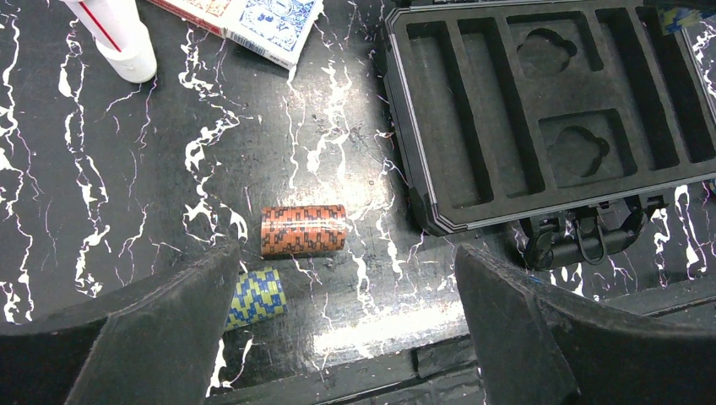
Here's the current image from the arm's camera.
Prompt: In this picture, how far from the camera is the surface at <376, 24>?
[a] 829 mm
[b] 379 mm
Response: [b]

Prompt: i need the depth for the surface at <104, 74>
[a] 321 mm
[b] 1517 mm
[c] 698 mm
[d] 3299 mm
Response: [a]

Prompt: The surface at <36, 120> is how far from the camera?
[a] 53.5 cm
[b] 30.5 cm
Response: [b]

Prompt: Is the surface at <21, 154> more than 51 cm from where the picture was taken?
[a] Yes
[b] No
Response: [b]

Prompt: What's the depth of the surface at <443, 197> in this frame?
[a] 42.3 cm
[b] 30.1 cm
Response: [b]

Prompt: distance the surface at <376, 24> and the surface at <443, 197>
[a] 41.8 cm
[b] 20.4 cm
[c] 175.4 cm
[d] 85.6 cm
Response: [b]

